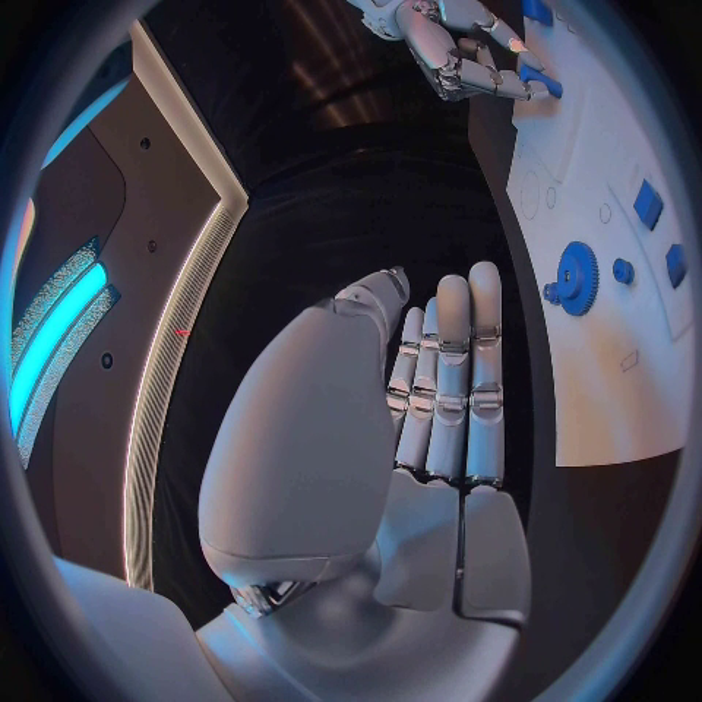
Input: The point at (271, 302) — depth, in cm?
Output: 86.6
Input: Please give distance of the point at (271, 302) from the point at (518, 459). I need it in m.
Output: 1.042
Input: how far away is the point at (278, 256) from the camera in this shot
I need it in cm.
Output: 93.2
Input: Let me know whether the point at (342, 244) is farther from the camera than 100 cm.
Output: nope
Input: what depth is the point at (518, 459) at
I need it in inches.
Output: 16.2
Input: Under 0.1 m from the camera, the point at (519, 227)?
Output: nope
